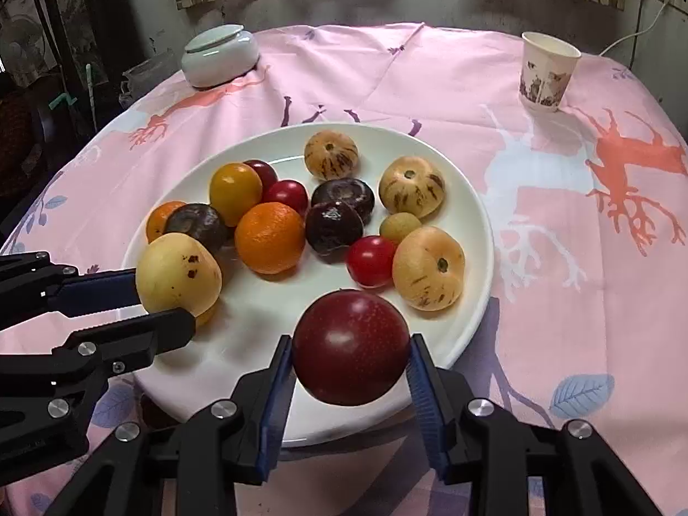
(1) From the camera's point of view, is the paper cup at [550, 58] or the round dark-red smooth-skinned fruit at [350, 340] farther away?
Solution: paper cup
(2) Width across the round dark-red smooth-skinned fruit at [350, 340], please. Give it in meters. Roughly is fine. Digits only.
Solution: 0.04
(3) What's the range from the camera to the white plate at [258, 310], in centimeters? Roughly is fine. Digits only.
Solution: 21
